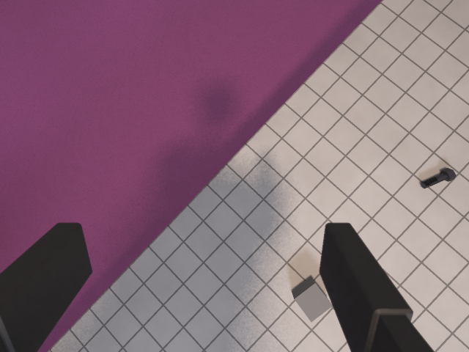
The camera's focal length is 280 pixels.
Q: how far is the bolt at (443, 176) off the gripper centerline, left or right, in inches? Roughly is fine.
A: 9 to the right
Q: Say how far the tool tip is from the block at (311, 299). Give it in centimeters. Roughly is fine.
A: 25
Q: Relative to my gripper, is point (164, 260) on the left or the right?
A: left
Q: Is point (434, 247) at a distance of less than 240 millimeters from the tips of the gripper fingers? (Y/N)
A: N
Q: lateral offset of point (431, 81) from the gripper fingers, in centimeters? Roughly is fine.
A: 24 to the right
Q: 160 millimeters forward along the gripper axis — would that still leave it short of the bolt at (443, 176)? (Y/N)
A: Y
